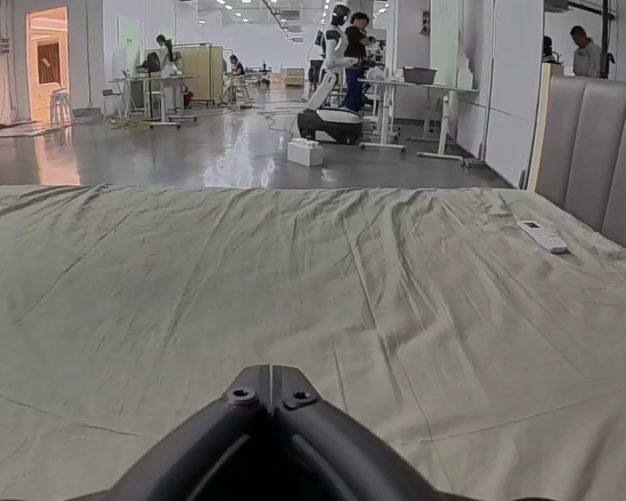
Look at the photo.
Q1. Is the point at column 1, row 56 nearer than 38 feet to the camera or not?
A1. Yes.

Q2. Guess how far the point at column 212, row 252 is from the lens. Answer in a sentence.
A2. In camera coordinates, the point at column 212, row 252 has a depth of 2.2 feet.

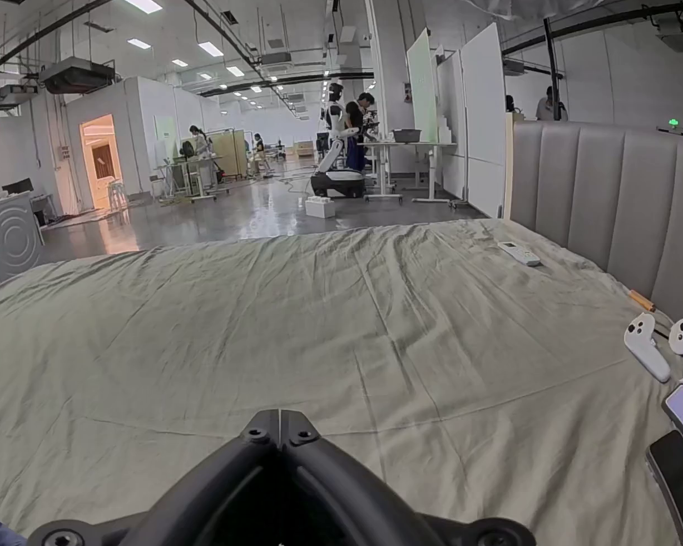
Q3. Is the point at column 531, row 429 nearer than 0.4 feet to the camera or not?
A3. No.

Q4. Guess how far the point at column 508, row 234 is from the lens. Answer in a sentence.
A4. In camera coordinates, the point at column 508, row 234 has a depth of 3.0 feet.

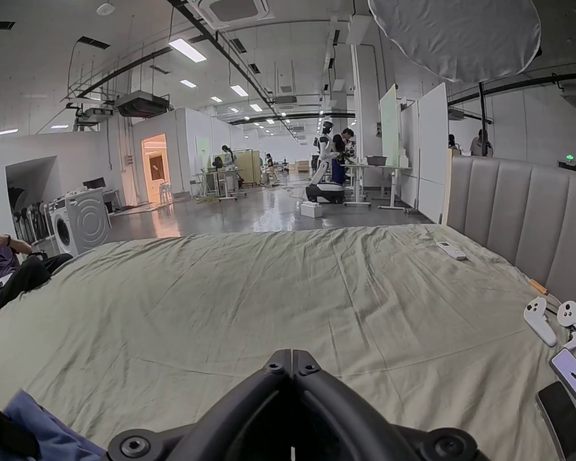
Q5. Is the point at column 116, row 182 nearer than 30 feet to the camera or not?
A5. Yes.

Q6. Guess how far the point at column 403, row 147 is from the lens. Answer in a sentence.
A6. In camera coordinates, the point at column 403, row 147 has a depth of 11.8 feet.

